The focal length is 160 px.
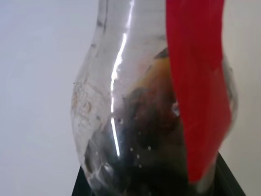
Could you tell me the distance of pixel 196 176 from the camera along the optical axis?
0.071 m

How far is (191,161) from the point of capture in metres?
0.093

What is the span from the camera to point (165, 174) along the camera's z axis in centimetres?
6.2

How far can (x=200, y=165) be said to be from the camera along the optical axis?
87 mm
